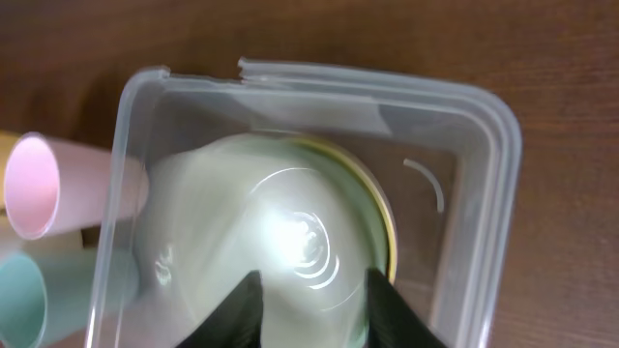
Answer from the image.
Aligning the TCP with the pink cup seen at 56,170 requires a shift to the left.
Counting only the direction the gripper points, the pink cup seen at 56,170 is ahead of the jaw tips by 151 mm.
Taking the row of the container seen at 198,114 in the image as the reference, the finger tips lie below it.
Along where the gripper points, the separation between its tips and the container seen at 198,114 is 118 mm.
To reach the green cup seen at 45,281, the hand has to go left.
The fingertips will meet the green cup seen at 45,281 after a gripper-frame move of 189 mm left, 94 mm down and 98 mm forward.
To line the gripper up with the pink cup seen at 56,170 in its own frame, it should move 199 mm left and 29 mm down.
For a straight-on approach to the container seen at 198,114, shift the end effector 67 mm left and 24 mm up.
